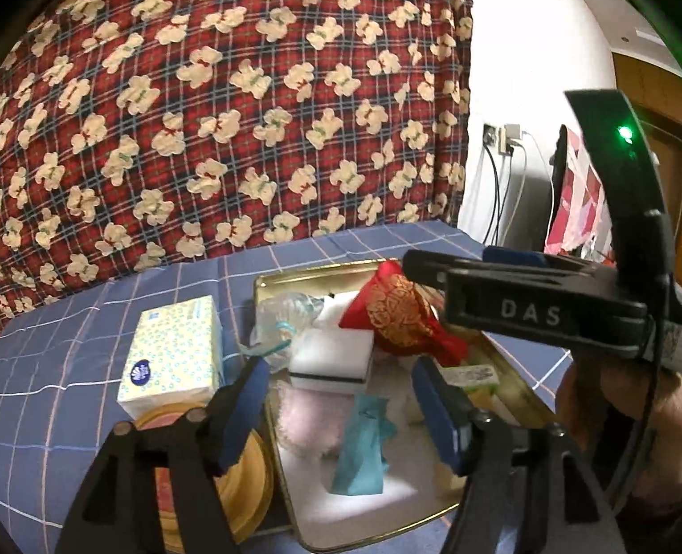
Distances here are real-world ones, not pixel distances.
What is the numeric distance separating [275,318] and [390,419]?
0.119 metres

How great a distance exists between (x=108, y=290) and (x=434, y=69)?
2.778 feet

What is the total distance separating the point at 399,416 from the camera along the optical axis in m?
0.193

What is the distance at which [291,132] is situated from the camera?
0.450m

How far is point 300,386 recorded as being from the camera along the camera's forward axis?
0.187 m

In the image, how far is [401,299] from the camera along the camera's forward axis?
0.227 metres

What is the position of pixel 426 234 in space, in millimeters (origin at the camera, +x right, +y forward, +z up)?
(193, 591, 96)

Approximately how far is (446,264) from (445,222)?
2.041ft

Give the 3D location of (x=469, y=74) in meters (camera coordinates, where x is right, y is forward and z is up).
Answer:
(0.314, 0.475, 0.504)

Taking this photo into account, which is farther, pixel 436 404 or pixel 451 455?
pixel 436 404

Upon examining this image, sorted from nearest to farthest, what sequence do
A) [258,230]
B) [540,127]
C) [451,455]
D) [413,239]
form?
1. [451,455]
2. [258,230]
3. [413,239]
4. [540,127]

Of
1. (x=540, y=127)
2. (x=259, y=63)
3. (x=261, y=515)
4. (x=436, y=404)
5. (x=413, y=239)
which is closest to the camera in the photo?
(x=436, y=404)

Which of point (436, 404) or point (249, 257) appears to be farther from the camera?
point (249, 257)

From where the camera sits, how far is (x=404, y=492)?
0.141 metres

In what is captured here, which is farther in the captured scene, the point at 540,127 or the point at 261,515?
the point at 540,127

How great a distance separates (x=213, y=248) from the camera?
48.9 centimetres

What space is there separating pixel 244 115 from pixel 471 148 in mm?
610

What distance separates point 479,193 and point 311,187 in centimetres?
53.2

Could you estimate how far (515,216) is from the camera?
720mm

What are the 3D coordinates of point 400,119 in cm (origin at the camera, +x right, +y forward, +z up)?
(13.3, 52.7, 35.4)

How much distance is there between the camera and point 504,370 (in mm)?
193

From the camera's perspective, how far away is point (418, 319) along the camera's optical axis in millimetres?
222

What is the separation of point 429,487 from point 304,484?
0.291 ft
